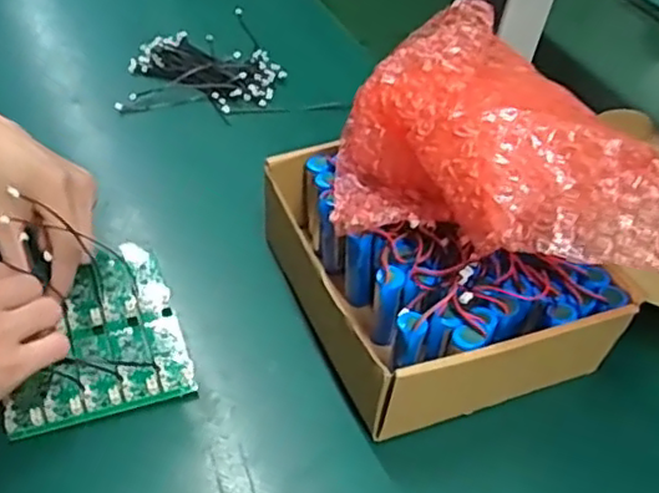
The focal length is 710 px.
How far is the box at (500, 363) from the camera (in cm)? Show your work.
Endpoints: (264, 163), (614, 345)
True size: about 27.7 cm
Apparent size = sqrt((614 - 264)^2 + (345 - 163)^2) = 394 px
Depth = focal length * true size / apparent size = 710 * 27.7 / 394 = 49.9 cm
